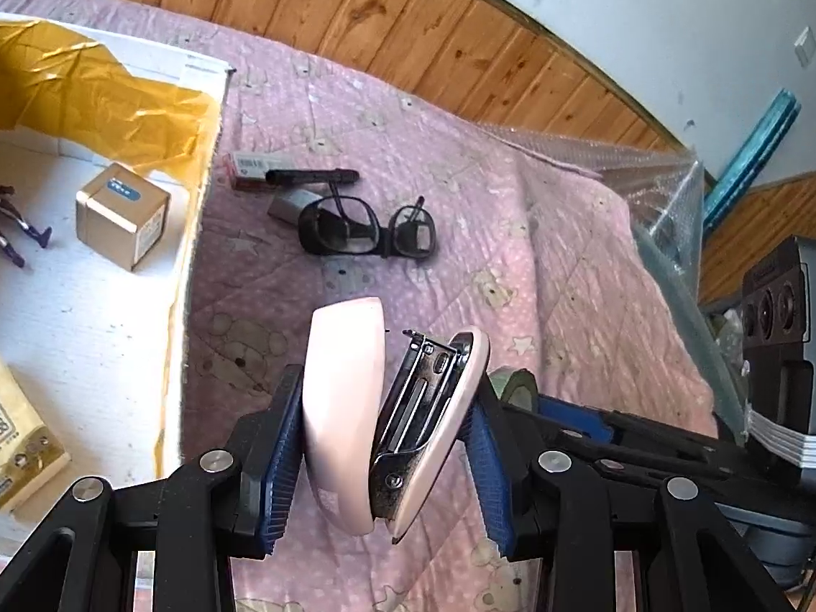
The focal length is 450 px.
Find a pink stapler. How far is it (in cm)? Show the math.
Pixel: (377, 455)
Opposite edges: (302, 398), (453, 442)
Size in pixels = √((453 − 302)² + (442 − 398)²) = 157 px
True size ≈ 3.6 cm
Depth = focal length × true size ÷ size in pixels = 450 × 3.6 ÷ 157 = 10.3 cm
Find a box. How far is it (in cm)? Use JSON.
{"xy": [121, 211], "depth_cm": 24.3}
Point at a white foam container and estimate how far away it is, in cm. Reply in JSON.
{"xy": [81, 329], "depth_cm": 22.7}
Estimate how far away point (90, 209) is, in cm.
23.8
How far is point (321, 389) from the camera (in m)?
0.096
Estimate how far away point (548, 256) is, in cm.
59.0
